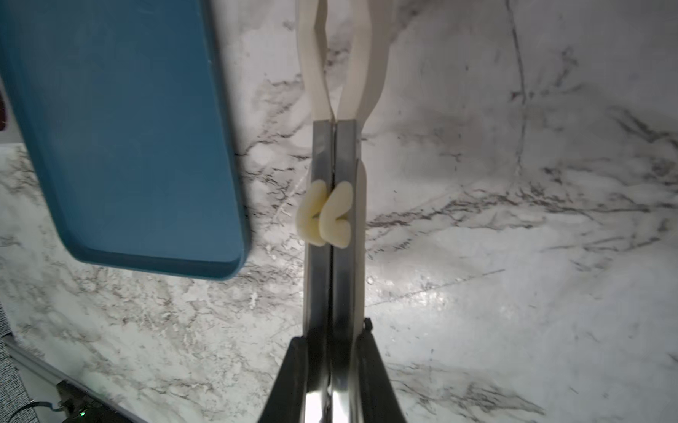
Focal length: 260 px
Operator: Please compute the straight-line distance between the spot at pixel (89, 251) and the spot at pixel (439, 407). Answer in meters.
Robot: About 0.379 m, straight-line.
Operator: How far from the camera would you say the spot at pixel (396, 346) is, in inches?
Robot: It's roughly 7.0 in from the lens.
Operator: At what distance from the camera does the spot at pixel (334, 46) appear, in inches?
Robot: That's 5.5 in.
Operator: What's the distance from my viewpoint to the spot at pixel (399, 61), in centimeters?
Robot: The camera is 13.2 cm from the spot at pixel (399, 61).
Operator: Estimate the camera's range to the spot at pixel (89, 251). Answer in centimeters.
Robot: Maybe 28.1 cm.
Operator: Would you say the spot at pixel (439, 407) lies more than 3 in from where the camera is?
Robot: Yes.
